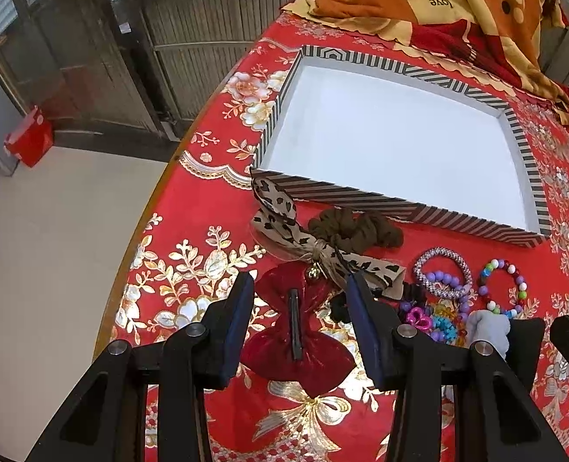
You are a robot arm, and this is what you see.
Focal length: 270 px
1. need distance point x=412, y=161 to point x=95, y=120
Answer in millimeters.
roughly 1748 mm
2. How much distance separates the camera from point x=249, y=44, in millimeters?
roughly 754 mm
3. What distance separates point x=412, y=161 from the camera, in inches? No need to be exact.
roughly 10 in
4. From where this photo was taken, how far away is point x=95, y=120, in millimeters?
roughly 1247 mm
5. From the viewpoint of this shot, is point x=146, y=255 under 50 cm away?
yes
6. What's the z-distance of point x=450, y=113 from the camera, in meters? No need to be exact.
roughly 0.29 m
